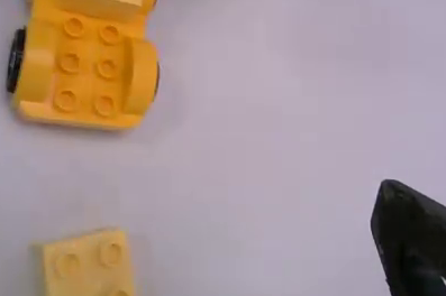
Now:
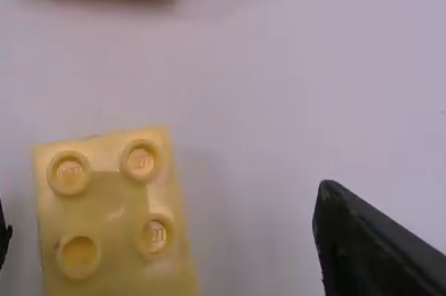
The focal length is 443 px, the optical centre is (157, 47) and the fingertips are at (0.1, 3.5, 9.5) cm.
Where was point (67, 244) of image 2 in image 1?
out of view
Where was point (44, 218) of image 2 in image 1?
[53, 293]
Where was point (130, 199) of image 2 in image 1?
[105, 279]
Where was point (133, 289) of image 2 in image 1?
out of view
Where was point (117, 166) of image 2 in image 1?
[96, 258]
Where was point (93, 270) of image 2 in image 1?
out of view
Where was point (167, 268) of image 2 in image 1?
out of view
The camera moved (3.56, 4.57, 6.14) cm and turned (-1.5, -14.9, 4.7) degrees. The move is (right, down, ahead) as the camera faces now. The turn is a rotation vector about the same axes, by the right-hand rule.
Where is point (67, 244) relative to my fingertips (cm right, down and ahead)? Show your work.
Same point in image 1: out of view, so can't triangulate
Depth by eye ~ 9.2 cm
Right of the camera = (x - centre x) * depth / focal length = (67 - 157) * 9.2 / 443 = -1.9 cm
Down from the camera = (y - centre y) * depth / focal length = (244 - 47) * 9.2 / 443 = 4.1 cm
Offset = (right, down, depth) - fingertips = (-1.9, 4.1, 9.2) - (0.1, 3.5, 9.5) = (-2.0, 0.6, -0.3) cm
Between the fingers? yes
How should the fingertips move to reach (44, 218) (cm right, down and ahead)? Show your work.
Same point in image 1: (53, 293)
Lens distortion: small
Corrected for the turn = (53, 293) rotated by (1.5, 14.9, -4.7) degrees = (190, 276)
Parallax in x = 190 - 44 = 146 px
Pixels from centre = 190 - 157 = 33 px
Depth = (focal length * move right - pixels from centre * move ahead) / parallax = (443 * 3.56 - 33 * 6.14) / 146 = (1577.08 - 202.62) / 146 = 1374.46 / 146 = 9.4 cm
Right of the camera = (x - centre x) * depth / focal length = (44 - 157) * 9.4 / 443 = -2.4 cm
Down from the camera = (y - centre y) * depth / focal length = (218 - 47) * 9.4 / 443 = 3.6 cm
Offset = (right, down, depth) - fingertips = (-2.4, 3.6, 9.4) - (0.1, 3.5, 9.5) = (-2.5, 0.1, -0.1) cm
Between the fingers? maybe
